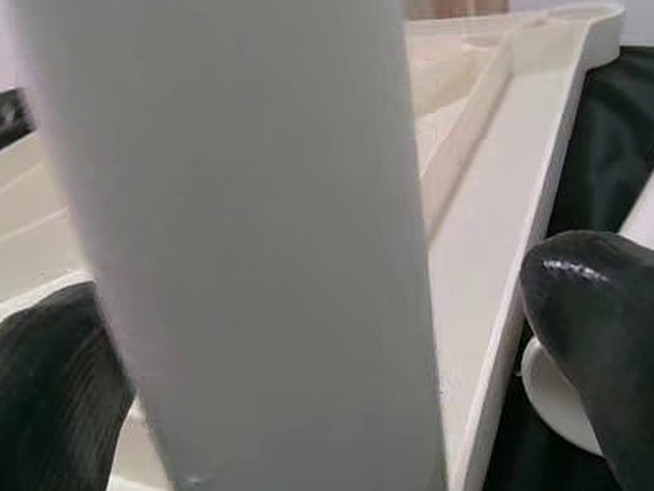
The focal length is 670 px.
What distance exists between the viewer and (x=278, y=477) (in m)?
0.070

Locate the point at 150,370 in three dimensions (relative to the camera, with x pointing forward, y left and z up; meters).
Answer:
(0.069, 0.019, -0.013)

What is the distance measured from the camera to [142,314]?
0.066m

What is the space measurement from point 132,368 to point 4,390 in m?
0.014

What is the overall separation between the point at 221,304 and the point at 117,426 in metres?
0.024

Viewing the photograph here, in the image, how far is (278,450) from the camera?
0.068 m

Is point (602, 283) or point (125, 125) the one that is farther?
point (602, 283)

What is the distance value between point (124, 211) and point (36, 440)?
24 mm

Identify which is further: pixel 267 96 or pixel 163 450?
pixel 163 450

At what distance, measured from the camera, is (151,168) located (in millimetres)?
58

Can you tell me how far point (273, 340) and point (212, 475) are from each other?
0.020 meters

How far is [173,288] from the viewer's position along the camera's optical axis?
0.203ft

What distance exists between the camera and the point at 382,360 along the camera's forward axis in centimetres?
6.7

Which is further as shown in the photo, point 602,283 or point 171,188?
point 602,283

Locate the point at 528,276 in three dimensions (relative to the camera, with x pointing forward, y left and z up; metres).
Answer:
(0.100, -0.030, -0.005)

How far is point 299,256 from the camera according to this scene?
0.196 feet

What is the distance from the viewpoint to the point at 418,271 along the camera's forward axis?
0.072 metres

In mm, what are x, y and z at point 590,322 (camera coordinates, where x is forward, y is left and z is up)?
(83, -32, -9)

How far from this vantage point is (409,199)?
67mm

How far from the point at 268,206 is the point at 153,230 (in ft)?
0.037
